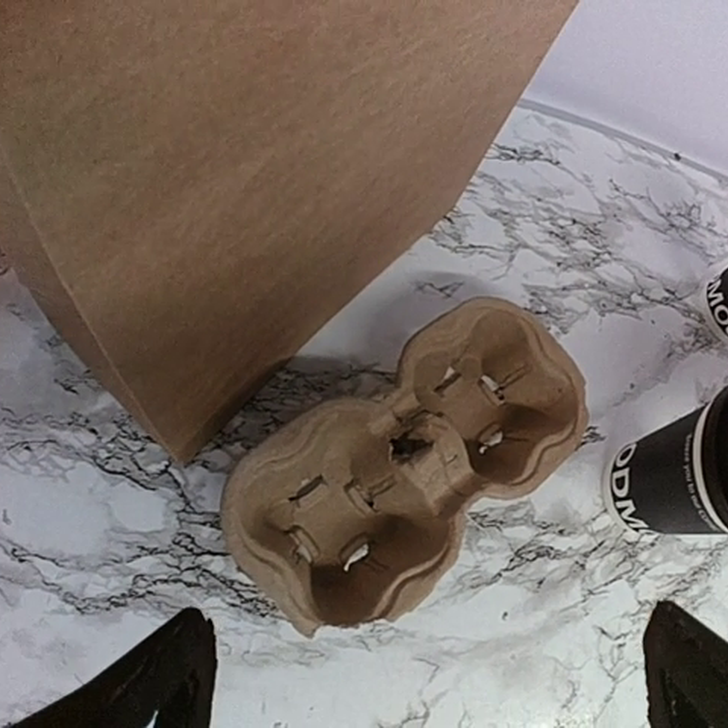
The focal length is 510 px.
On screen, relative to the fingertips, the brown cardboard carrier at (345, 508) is higher.
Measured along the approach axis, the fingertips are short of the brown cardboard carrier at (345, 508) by 15.0 cm.
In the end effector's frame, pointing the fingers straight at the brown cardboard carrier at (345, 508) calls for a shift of 4.4 cm to the left and 9.0 cm down.
